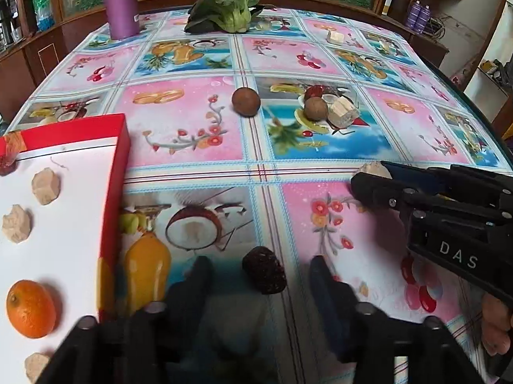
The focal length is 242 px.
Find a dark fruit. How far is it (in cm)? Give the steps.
Position in the image: (263, 270)
Edges: (253, 247), (275, 293)
Apparent size = √((275 - 253)² + (293 - 247)²) = 51 px
Physical size ≈ 2.7 cm
Distance = focal length × physical size / apparent size = 242 × 2.7 / 51 = 12.8 cm
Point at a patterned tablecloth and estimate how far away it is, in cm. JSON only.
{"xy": [191, 139], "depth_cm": 18.1}
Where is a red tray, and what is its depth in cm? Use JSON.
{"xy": [120, 162], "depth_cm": 14.1}
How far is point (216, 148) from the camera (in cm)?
17.8
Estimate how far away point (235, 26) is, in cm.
31.4
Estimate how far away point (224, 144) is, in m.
0.181
